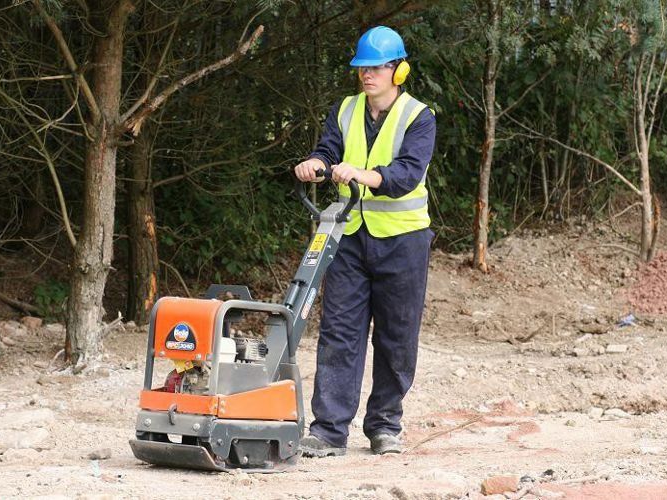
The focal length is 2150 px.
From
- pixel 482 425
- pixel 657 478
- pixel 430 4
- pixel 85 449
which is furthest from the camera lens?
pixel 430 4

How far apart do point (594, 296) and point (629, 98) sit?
340 centimetres

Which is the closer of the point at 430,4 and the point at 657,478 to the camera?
the point at 657,478

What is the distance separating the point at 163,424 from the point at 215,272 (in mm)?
13923

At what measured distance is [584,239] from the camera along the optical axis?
24362mm

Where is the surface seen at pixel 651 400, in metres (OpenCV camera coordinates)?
(1.94, 0.92, 13.17)

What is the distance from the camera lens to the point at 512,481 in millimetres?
8184

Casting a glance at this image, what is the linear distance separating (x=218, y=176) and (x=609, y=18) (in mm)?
4286

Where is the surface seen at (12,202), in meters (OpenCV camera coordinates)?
(-3.08, -0.46, 20.66)

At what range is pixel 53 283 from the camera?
71.0ft

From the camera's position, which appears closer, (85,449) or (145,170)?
(85,449)

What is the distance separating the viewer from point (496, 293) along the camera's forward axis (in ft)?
72.7

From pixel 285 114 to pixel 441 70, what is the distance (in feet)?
13.6

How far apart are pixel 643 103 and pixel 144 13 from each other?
7.46m

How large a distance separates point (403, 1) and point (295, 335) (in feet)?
23.8

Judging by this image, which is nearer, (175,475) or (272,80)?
(175,475)

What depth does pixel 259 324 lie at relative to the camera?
2082cm

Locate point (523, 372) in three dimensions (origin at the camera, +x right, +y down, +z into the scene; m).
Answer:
(1.30, 0.84, 14.79)

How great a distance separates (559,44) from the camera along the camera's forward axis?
918 inches

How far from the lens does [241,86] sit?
1969cm

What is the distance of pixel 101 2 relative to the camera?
15117 millimetres

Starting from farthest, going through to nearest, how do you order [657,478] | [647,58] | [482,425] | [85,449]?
[647,58] → [482,425] → [85,449] → [657,478]

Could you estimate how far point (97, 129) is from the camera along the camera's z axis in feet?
47.8
